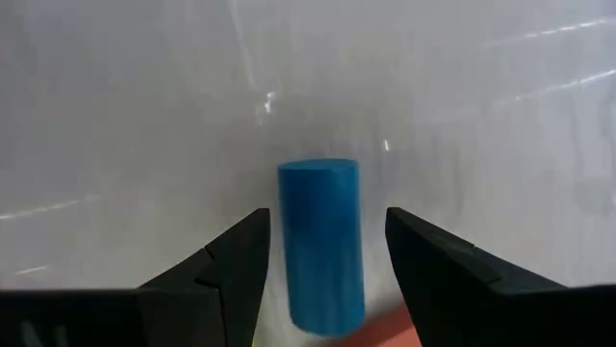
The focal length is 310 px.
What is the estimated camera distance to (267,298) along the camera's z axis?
0.141m

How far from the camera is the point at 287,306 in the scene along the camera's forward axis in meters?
0.142

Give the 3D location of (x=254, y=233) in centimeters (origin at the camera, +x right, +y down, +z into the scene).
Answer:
(-1.4, 1.6, 8.4)

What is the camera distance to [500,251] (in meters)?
0.141

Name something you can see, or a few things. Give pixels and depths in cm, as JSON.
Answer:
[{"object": "blue cylinder block", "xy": [320, 241], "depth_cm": 10.7}, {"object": "red-orange block", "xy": [390, 333], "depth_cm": 13.5}]

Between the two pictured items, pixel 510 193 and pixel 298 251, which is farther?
pixel 510 193

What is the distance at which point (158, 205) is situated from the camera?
0.135 metres

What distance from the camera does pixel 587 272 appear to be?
0.473 ft

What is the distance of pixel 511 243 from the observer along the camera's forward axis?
14.1 centimetres

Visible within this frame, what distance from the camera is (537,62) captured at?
0.130 meters

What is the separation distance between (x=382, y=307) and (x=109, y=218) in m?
0.128

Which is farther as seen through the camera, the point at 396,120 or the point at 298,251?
the point at 396,120

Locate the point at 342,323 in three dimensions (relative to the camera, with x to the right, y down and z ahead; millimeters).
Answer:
(13, 54, 112)

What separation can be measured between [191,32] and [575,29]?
15.8 cm

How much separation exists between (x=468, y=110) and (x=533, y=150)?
1.38 inches

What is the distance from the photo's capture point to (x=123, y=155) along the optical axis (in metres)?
0.132

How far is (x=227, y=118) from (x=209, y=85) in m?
0.015
